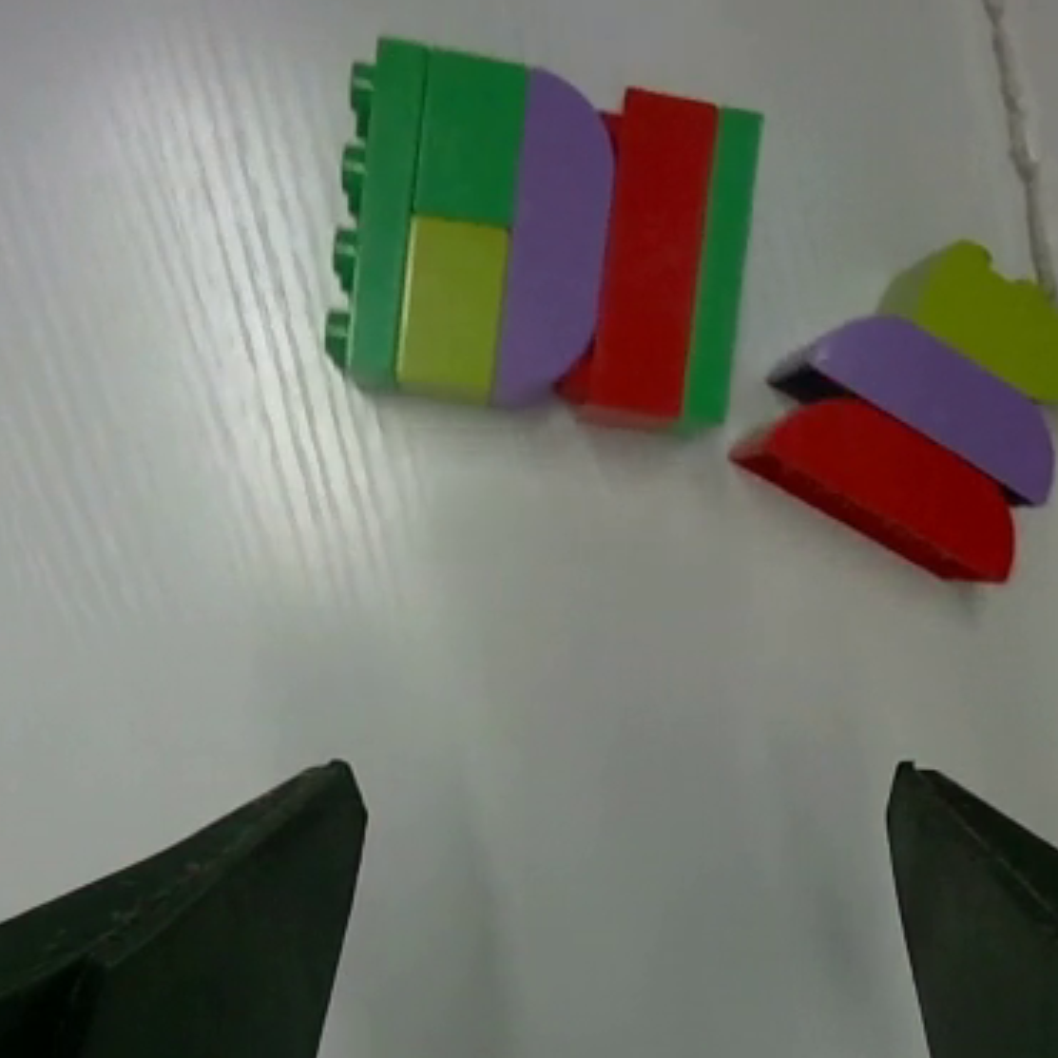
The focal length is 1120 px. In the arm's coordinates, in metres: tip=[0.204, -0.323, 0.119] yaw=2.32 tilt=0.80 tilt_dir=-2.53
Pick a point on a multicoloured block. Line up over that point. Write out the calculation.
Multicoloured block: at (614, 286)
Where the gripper would land: (573, 698)
Error right in the picture: about 0.008 m
Error up in the picture: about 0.086 m
Picture right, in the arm's axes = (cos(yaw), sin(yaw)) = (cos(2.32), sin(2.32)) = (-0.681, 0.732)
Picture up, in the arm's axes = (-sin(yaw), cos(yaw)) = (-0.732, -0.681)
Move = error right * picture right + error up * picture up = 0.008 * (-0.681, 0.732) + 0.086 * (-0.732, -0.681) = (-0.068, -0.053) m
New position = tip + move = (0.204, -0.323) + (-0.068, -0.053) = (0.136, -0.376) m
Length of the move = sqrt((-0.068)^2 + (-0.053)^2) = 0.086 m
Lined up before the move (within 0.02 m)? 0.086 >= 0.02, so no
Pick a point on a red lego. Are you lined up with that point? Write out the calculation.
Red lego: at (848, 457)
Where the gripper would land: (573, 698)
Error right in the picture: about 0.058 m
Error up in the picture: about 0.053 m
Picture right, in the arm's axes = (cos(yaw), sin(yaw)) = (cos(2.32), sin(2.32)) = (-0.681, 0.732)
Picture up, in the arm's axes = (-sin(yaw), cos(yaw)) = (-0.732, -0.681)
Move = error right * picture right + error up * picture up = 0.058 * (-0.681, 0.732) + 0.053 * (-0.732, -0.681) = (-0.078, 0.006) m
New position = tip + move = (0.204, -0.323) + (-0.078, 0.006) = (0.126, -0.317) m
Length of the move = sqrt((-0.078)^2 + 0.006^2) = 0.078 m
Lined up (within 0.02 m)? 0.078 >= 0.02, so no
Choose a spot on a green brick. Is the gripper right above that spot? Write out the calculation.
Green brick: at (469, 121)
Where the gripper would land: (573, 698)
Error right in the picture: about -0.020 m
Error up in the picture: about 0.116 m
Picture right, in the arm's axes = (cos(yaw), sin(yaw)) = (cos(2.32), sin(2.32)) = (-0.681, 0.732)
Picture up, in the arm's axes = (-sin(yaw), cos(yaw)) = (-0.732, -0.681)
Move = error right * picture right + error up * picture up = -0.020 * (-0.681, 0.732) + 0.116 * (-0.732, -0.681) = (-0.071, -0.094) m
New position = tip + move = (0.204, -0.323) + (-0.071, -0.094) = (0.133, -0.417) m
Length of the move = sqrt((-0.071)^2 + (-0.094)^2) = 0.118 m
Lined up (within 0.02 m)? 0.118 >= 0.02, so no
